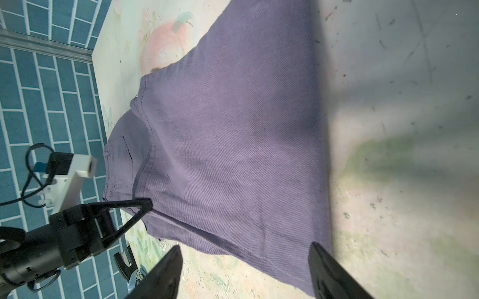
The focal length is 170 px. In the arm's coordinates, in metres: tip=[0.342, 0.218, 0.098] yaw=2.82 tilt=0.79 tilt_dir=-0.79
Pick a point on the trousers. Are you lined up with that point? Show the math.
Trousers: pixel (233, 129)
Going straight down, the gripper lands at: (295, 209)
Gap right in the picture ≈ -0.063 m
Gap up in the picture ≈ 0.063 m
Picture right, in the arm's axes = (cos(yaw), sin(yaw)) = (cos(2.82), sin(2.82)) = (-0.949, 0.316)
Picture up, in the arm's axes = (-sin(yaw), cos(yaw)) = (-0.316, -0.949)
Move = gap right · picture right + gap up · picture up = -0.063 · (-0.949, 0.316) + 0.063 · (-0.316, -0.949) = (0.040, -0.080) m
Goal = tip + move = (0.342, 0.218) + (0.040, -0.080) = (0.382, 0.138) m
Distance to move = √(0.040² + (-0.080)²) = 0.089 m
Lined up (within 0.02 m)? 0.089 ≥ 0.02, so no
